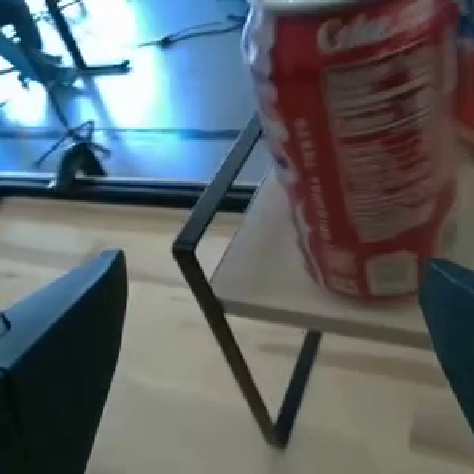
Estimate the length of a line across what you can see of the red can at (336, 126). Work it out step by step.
Real size ≈ 5.9 cm
Edge pixels: (268, 144), (451, 98)
Apparent size = sqrt((451 - 268)^2 + (144 - 98)^2) = 189 px
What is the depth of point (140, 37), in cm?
355.8
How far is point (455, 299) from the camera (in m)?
0.094
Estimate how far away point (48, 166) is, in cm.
253.3
